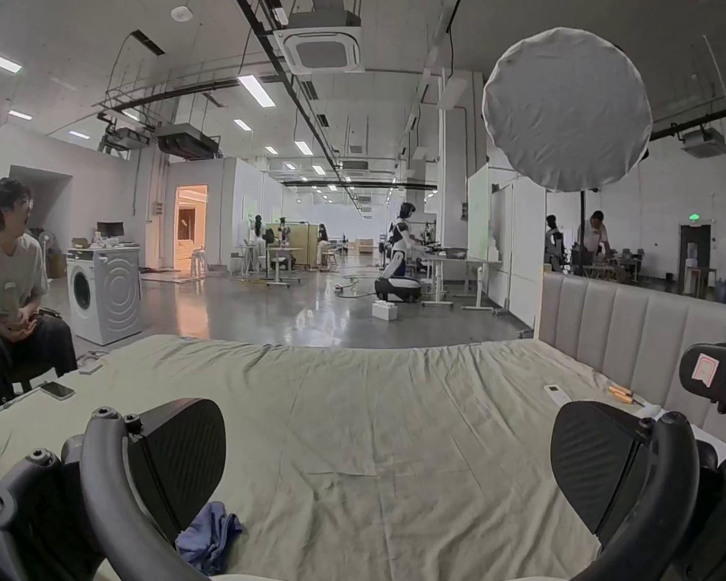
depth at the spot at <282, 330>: 3207mm
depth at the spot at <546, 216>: 2510mm
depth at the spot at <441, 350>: 1273mm
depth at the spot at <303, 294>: 5165mm
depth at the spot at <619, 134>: 838mm
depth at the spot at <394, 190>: 7266mm
